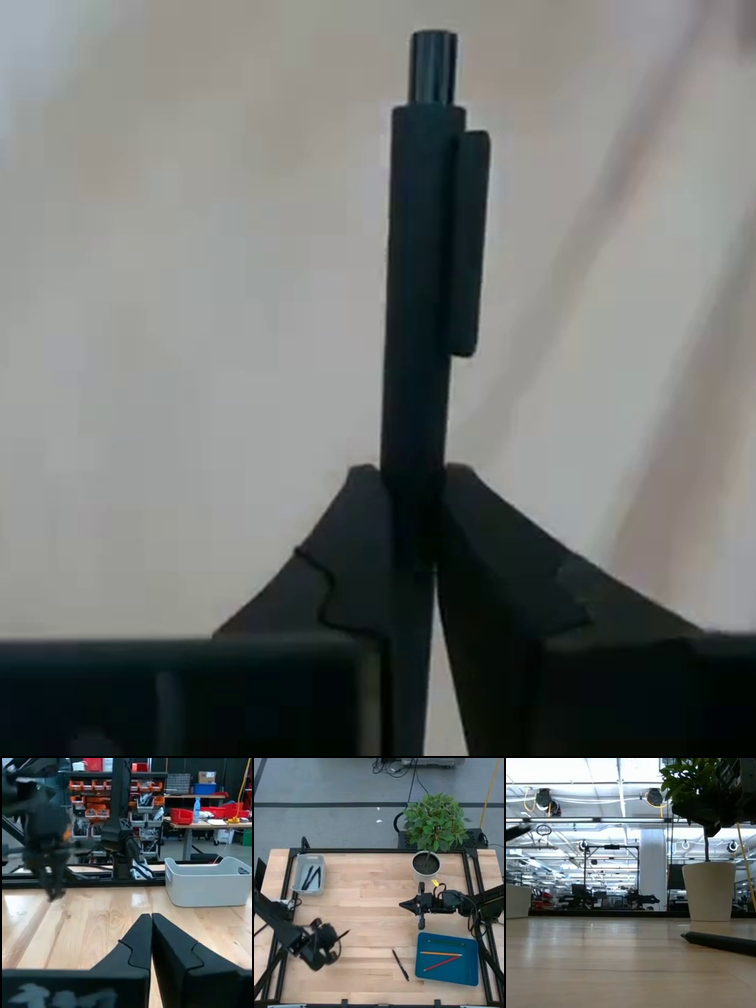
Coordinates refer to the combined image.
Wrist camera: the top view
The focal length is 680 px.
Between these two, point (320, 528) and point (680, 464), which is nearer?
point (320, 528)

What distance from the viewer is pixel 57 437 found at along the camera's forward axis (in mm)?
190

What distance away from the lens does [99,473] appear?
0.19 meters

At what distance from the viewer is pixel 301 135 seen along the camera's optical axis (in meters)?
0.23

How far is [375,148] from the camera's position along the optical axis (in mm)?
226

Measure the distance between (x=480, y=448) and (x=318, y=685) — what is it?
0.17m

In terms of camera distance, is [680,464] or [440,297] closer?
[440,297]

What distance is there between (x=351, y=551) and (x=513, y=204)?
0.17 m

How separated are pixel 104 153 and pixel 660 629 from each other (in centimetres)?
21.4

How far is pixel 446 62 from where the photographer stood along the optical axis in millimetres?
92

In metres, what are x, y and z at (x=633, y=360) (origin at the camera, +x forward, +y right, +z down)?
(0.214, 0.079, -0.005)

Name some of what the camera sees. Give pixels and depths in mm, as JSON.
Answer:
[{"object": "black pen", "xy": [424, 273], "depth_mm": 92}]

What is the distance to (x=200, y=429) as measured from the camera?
0.638 ft

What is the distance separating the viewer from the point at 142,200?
0.21 m

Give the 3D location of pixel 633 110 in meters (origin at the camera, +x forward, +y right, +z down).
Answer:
(0.240, 0.089, -0.093)

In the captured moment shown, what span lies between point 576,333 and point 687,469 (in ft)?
0.17

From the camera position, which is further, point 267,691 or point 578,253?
point 578,253

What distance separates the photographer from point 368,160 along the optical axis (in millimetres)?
224
